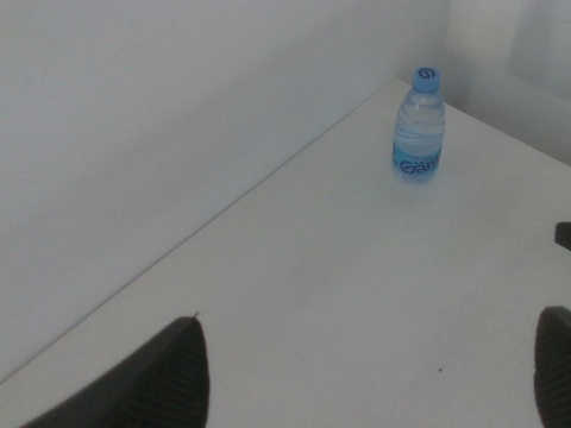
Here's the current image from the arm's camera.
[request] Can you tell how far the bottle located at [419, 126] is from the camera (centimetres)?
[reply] 65.8
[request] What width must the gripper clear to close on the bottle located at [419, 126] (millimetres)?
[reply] 62
